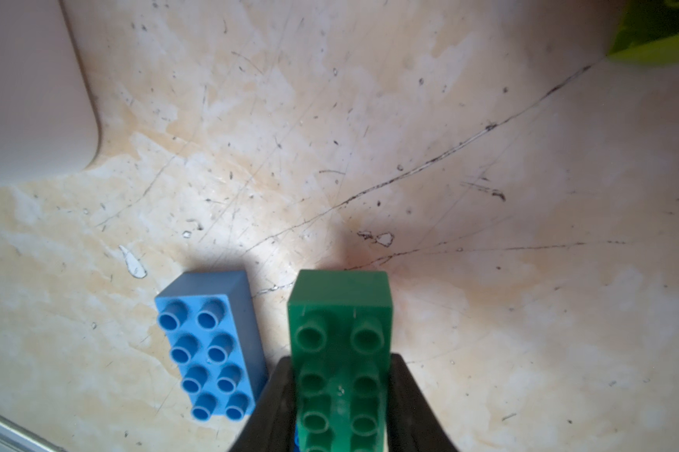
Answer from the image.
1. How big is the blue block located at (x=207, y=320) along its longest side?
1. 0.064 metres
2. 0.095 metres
1
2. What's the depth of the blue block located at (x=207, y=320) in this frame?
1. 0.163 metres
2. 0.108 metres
2
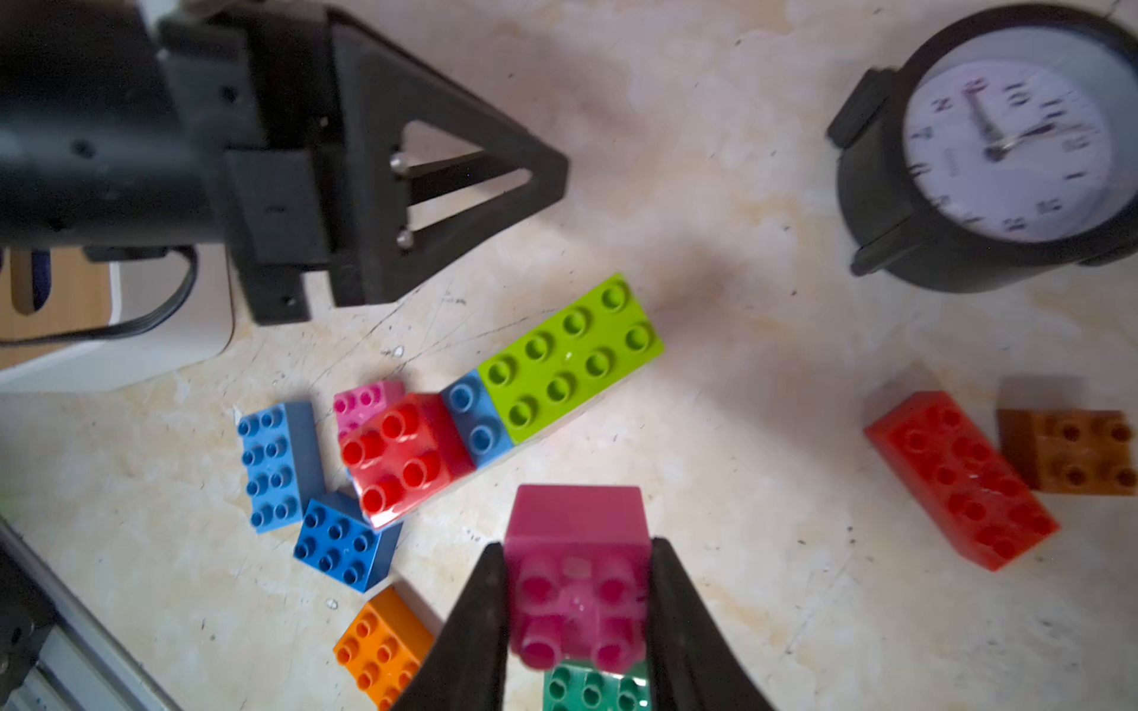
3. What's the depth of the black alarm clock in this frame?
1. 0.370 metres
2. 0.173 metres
2
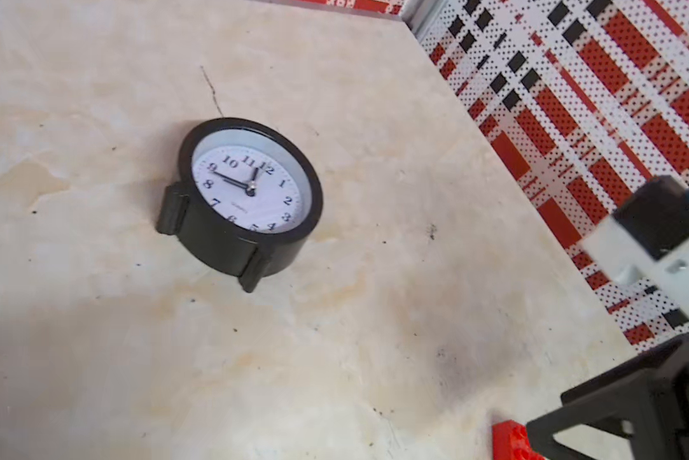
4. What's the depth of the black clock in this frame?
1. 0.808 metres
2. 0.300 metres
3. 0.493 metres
2
